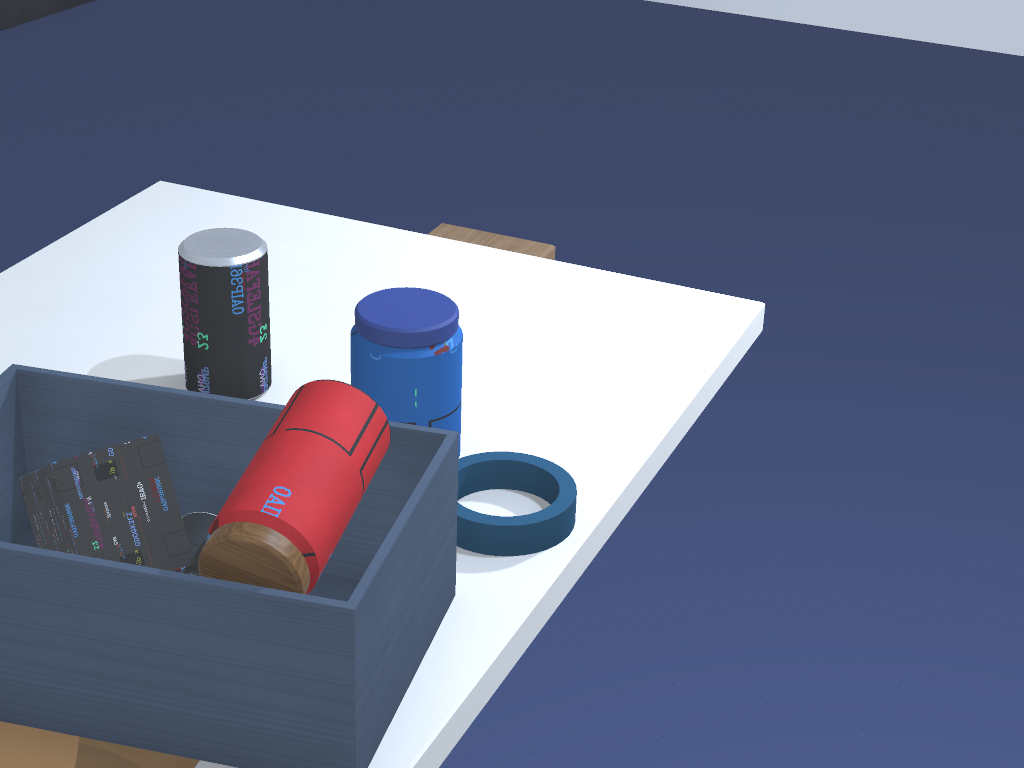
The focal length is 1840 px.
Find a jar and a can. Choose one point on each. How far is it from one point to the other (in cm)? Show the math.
Jar: pixel (410, 356), depth ≈ 126.0 cm
Can: pixel (225, 313), depth ≈ 136.4 cm
Offset in the image plane ≈ 14.7 cm
Depth offset = 136.4 − 126.0 = 10.4 cm
Distance = √(offset in the image plane² + depth offset²) = √(14.7² + 10.4²) = 18.0 cm
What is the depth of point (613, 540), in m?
2.826
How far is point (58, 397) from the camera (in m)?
1.187
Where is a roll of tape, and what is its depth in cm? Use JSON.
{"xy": [515, 528], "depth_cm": 121.9}
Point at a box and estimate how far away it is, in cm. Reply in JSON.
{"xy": [110, 507], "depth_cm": 105.9}
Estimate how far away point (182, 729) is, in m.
1.025
